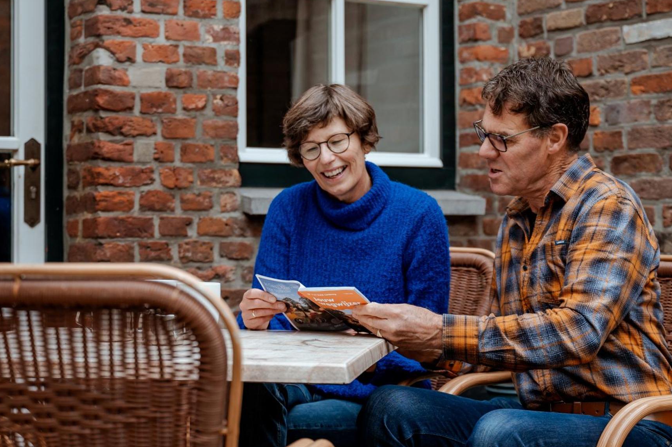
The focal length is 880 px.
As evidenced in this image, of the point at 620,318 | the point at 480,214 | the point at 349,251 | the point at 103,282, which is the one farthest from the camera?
the point at 480,214

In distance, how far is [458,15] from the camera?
14.0 ft

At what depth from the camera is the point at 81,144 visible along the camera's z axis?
352 cm

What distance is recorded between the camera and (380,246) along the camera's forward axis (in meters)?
2.46

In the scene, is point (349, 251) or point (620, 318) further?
point (349, 251)

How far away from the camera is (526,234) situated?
2.19 meters

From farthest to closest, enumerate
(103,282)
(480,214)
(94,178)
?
(480,214) > (94,178) > (103,282)

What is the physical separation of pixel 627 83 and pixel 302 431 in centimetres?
237

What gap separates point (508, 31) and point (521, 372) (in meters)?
2.54

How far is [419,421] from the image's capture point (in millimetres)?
2026

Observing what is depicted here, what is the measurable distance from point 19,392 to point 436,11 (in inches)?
135

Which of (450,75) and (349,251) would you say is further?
(450,75)

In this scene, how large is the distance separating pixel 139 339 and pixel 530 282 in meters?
1.15

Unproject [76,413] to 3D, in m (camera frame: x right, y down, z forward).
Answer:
(-0.36, 0.27, 1.24)

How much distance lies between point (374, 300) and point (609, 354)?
0.70 metres

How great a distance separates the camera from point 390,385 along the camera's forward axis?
2.13 meters

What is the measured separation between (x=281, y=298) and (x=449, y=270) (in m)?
0.55

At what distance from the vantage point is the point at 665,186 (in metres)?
3.66

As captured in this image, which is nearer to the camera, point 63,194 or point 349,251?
point 349,251

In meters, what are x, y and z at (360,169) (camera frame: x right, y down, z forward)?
(0.07, -0.16, 2.55)

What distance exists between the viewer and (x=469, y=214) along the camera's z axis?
4.11m

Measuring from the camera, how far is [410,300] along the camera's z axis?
240 cm

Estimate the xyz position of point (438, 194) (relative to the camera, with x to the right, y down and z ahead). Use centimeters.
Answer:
(48, -14, 414)
